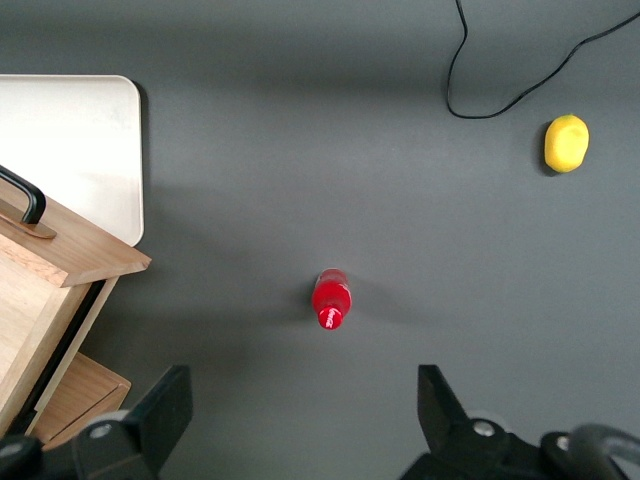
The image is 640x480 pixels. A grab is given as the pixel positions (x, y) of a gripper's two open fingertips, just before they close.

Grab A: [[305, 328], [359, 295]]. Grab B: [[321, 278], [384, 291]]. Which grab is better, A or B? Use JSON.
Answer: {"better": "A", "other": "misses"}

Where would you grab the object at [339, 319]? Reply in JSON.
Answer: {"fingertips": [[301, 301], [363, 314]]}

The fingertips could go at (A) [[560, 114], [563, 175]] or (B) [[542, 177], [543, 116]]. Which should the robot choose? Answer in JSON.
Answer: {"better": "A", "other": "slips"}

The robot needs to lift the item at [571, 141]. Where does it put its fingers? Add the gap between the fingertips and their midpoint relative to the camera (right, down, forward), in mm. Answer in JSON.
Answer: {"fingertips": [[559, 114], [561, 175]], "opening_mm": 90, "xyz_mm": [352, -142, 572]}

